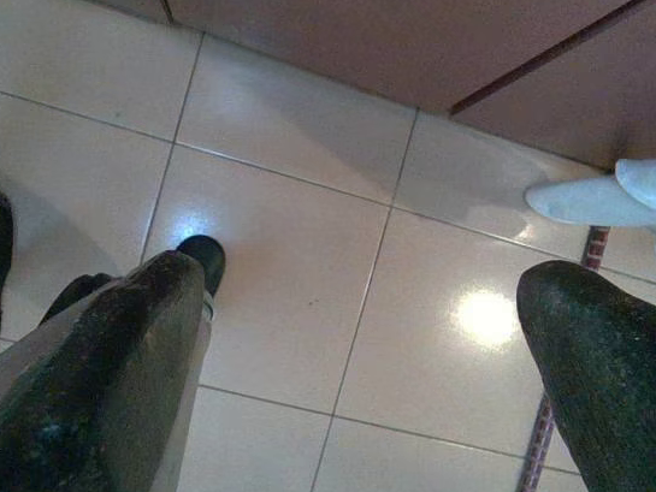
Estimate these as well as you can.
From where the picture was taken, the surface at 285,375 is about 0.676 m away.
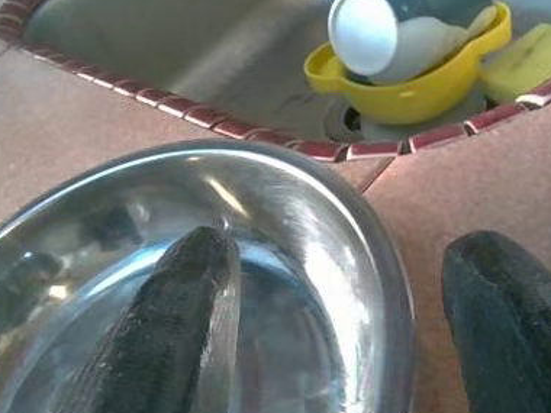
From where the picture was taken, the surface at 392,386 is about 0.104 m away.
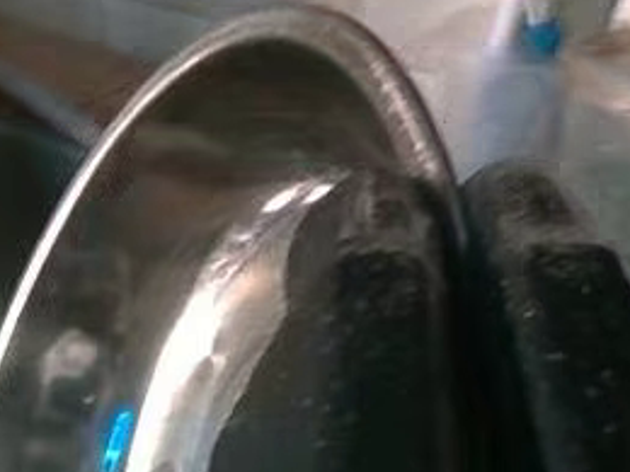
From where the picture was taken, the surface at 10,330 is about 0.210 m away.
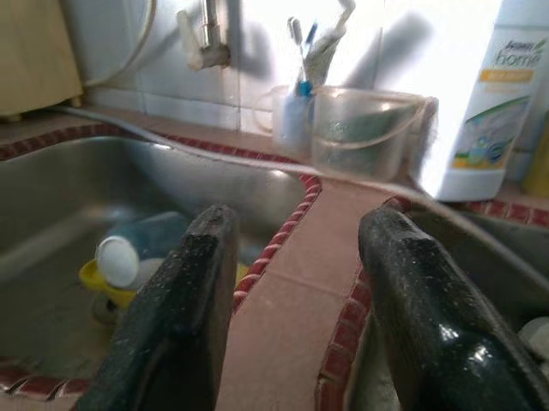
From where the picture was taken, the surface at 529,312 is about 0.374 m away.
